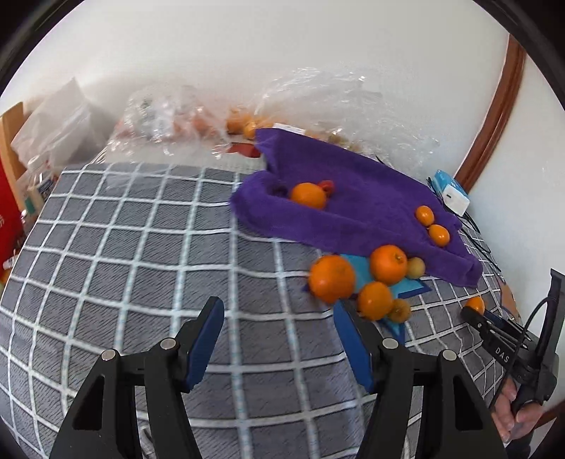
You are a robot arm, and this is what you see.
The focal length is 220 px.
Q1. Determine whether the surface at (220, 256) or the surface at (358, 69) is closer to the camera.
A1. surface at (220, 256)

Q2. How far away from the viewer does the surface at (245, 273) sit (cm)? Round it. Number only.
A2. 17

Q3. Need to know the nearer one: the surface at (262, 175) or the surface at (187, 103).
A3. surface at (262, 175)

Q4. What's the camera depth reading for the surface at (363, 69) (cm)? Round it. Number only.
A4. 33

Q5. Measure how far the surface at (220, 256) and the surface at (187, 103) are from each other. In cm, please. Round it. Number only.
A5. 26

